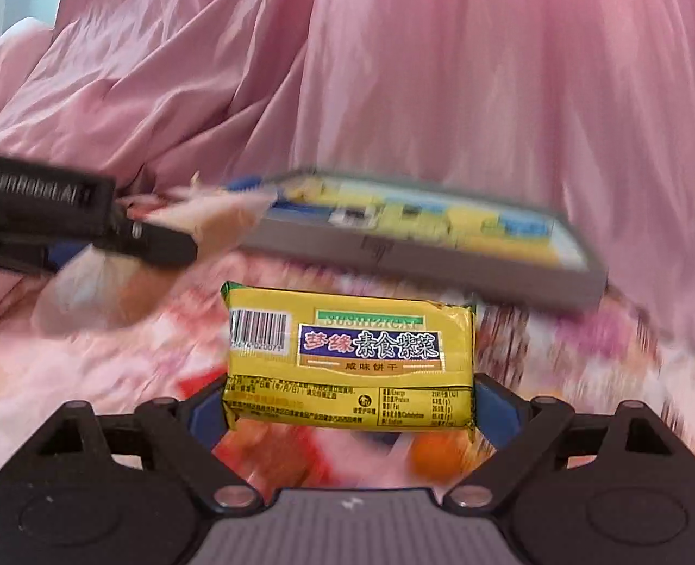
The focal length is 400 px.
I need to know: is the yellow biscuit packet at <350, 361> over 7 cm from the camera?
yes

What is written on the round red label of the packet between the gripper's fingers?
The packet has no round red label; its main label is a blue rectangle with Chinese characters.

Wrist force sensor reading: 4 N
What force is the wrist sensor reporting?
4 N

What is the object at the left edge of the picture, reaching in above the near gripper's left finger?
It is a dark gripper-like arm with white lettering on it, next to a blurry, pale wrapped item.

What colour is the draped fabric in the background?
The draped fabric is pink.

